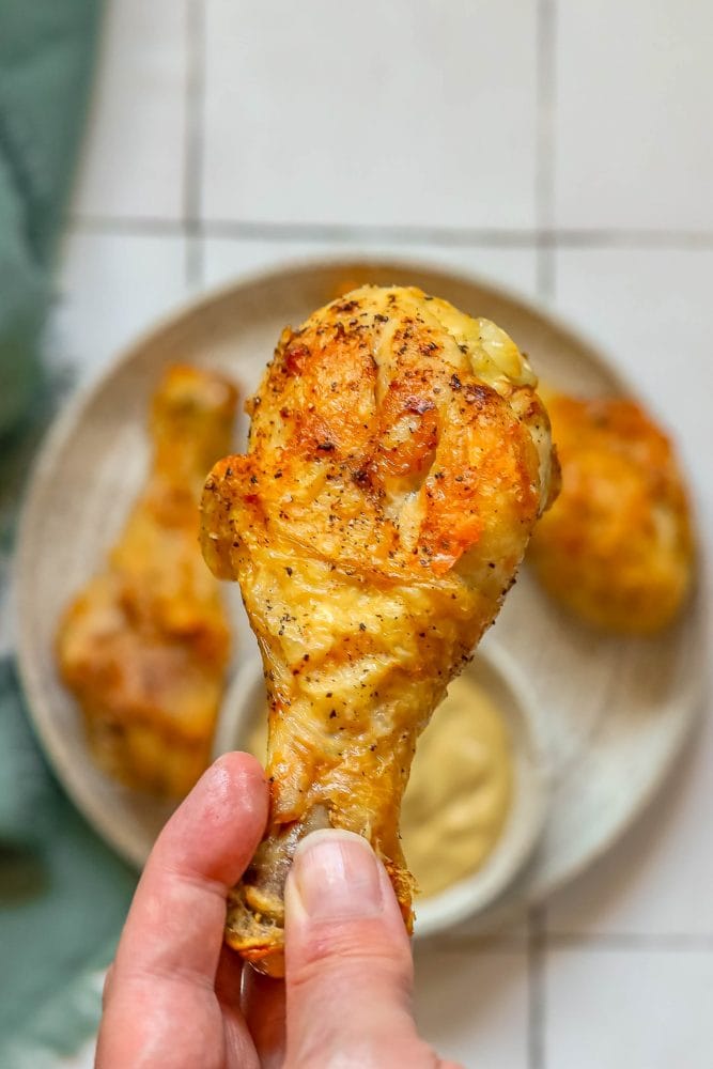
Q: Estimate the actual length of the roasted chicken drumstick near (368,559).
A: 13.4 centimeters or so.
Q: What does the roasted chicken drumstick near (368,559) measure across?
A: 5.9 centimeters
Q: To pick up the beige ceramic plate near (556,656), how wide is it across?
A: Somewhere near 20.6 centimeters.
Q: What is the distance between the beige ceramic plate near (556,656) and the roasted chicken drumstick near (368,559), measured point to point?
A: Estimated: 20.1 centimeters.
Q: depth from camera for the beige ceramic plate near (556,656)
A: Close to 54.1 centimeters.
